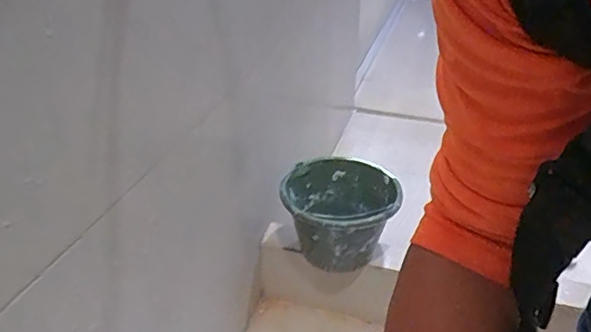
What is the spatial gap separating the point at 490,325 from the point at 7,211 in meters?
0.401

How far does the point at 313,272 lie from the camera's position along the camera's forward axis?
1192mm

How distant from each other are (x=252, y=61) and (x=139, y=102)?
15.74 inches

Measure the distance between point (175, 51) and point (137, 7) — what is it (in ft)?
0.363

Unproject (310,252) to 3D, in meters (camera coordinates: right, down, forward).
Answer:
(0.030, 0.177, 1.075)

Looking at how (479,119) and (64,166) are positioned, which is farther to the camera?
(64,166)

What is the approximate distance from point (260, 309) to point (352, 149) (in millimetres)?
827

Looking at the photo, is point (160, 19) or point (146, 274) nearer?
point (160, 19)

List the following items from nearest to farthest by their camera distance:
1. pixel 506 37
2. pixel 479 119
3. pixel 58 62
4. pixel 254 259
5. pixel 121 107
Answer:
1. pixel 506 37
2. pixel 479 119
3. pixel 58 62
4. pixel 121 107
5. pixel 254 259

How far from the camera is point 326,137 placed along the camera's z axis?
1.693 m

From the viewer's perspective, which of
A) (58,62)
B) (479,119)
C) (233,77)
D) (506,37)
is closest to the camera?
(506,37)

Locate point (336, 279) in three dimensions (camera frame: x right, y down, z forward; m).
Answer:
(0.092, 0.254, 1.180)

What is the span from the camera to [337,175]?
116.0 cm

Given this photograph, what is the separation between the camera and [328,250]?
1046 millimetres

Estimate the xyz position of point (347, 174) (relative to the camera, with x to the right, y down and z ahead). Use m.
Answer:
(0.114, 0.018, 1.148)

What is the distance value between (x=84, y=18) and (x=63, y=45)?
37 mm

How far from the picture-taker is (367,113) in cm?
198.5

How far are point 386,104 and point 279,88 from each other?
111.6 cm

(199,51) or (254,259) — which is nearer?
(199,51)

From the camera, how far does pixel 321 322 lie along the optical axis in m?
1.163

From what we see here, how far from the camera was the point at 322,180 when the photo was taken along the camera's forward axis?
1171 mm

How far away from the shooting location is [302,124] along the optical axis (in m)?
1.397

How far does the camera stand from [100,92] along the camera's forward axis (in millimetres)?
551
